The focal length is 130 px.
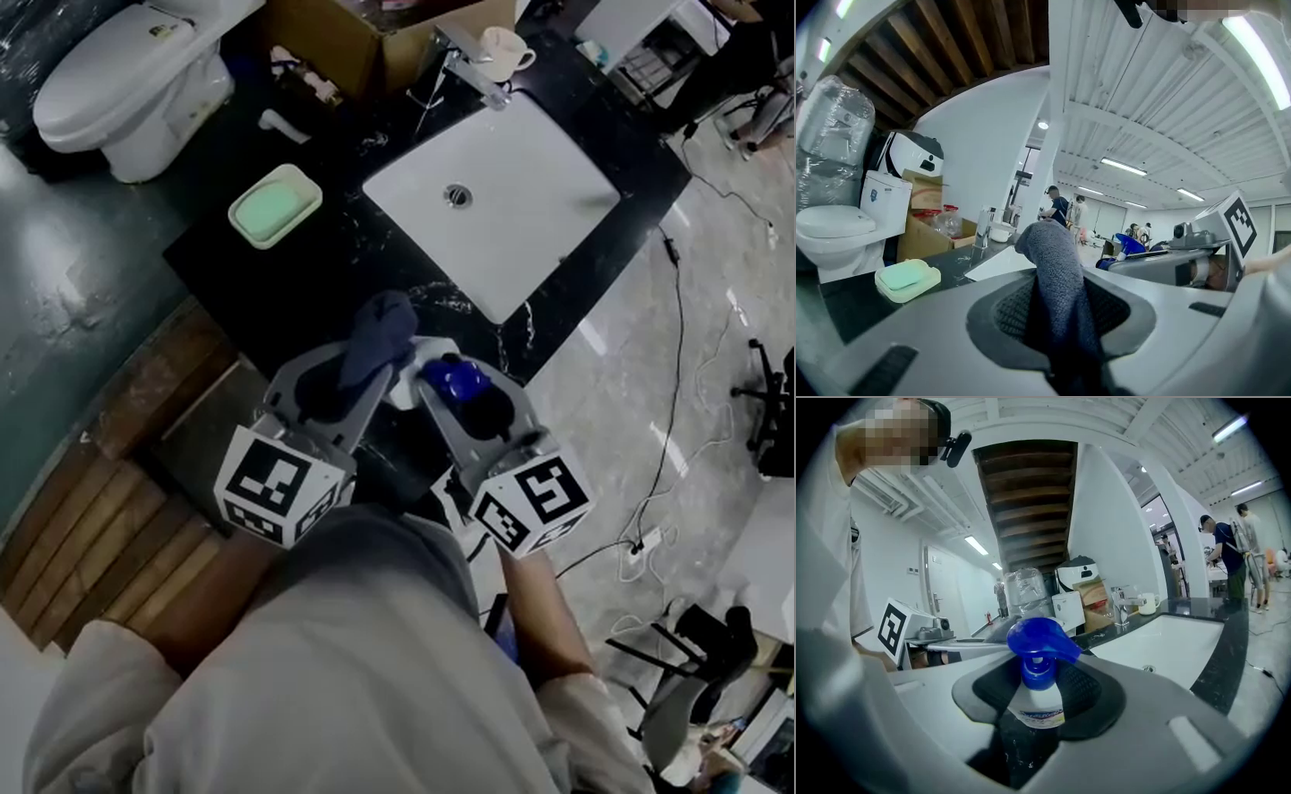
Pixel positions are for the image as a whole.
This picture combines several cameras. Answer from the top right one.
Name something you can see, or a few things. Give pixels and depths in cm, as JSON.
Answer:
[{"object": "cloth", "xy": [1061, 296], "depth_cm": 7.4}]

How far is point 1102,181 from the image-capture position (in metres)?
4.283

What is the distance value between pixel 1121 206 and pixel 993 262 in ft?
16.605

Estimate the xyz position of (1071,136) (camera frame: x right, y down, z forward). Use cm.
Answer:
(62.9, -144.8, 297.3)

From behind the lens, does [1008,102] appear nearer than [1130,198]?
Yes

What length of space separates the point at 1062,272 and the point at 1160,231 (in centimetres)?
586.6

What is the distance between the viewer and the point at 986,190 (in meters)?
1.254

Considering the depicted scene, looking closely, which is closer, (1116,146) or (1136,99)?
(1136,99)

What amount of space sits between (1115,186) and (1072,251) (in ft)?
15.716

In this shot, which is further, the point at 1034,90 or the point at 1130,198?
the point at 1130,198

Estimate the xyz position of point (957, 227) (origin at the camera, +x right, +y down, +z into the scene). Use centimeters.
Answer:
(-78.7, 26.6, 112.5)

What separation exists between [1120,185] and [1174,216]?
254.9 centimetres

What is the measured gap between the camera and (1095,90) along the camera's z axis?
1.587 meters

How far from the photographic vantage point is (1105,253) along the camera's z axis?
12.325ft

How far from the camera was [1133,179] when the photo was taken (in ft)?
12.234

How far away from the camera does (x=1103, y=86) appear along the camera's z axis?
1.468m

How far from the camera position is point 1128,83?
1259 mm

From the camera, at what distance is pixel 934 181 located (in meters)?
0.946
